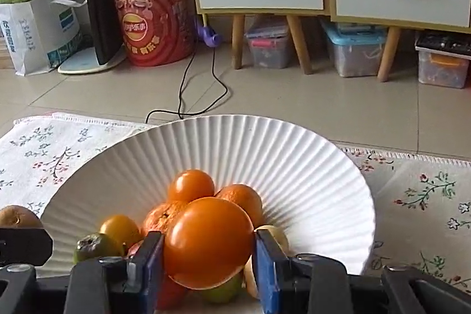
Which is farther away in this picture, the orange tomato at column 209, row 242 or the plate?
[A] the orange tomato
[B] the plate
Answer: B
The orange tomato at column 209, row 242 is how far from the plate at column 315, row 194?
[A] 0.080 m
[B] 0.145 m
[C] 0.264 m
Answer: B
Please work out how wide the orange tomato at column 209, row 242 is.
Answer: 0.028 m
